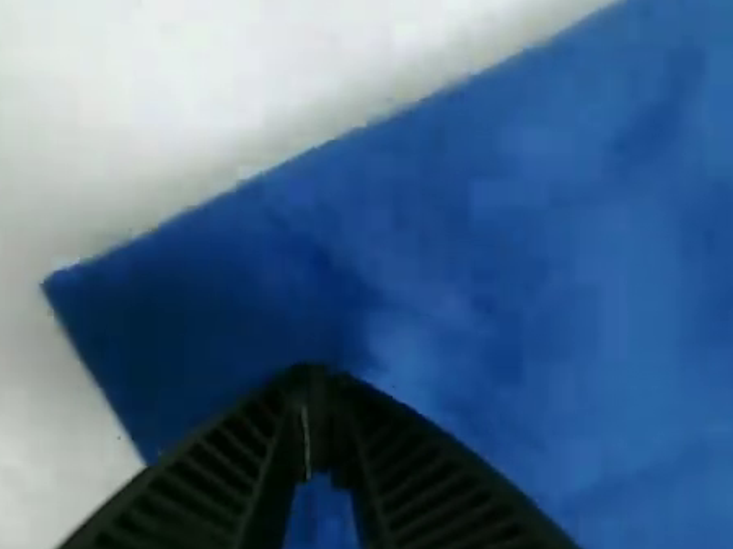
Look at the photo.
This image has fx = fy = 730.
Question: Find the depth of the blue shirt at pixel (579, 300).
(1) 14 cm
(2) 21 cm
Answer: (1)

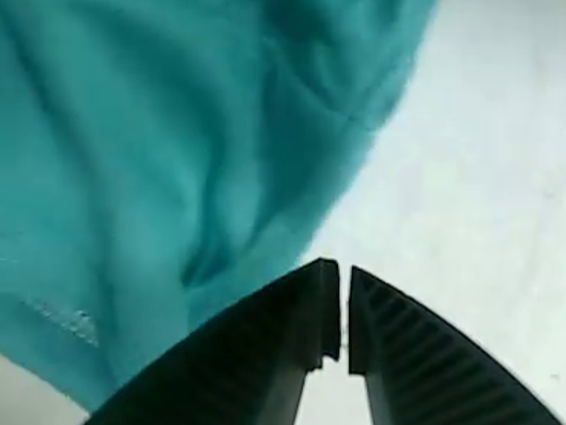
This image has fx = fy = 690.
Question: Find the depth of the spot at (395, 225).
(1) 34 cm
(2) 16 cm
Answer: (2)

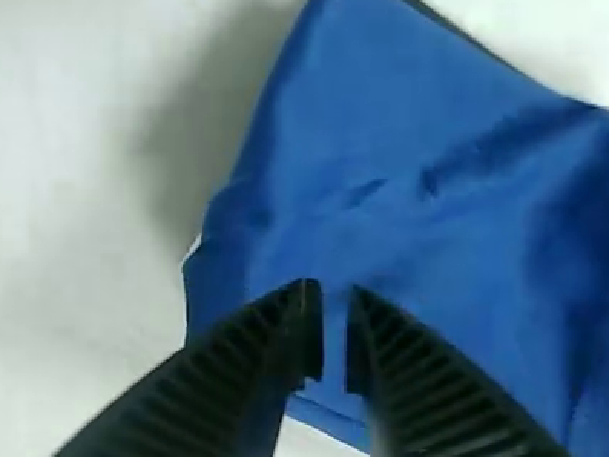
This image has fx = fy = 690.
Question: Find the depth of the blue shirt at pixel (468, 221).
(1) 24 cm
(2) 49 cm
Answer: (1)

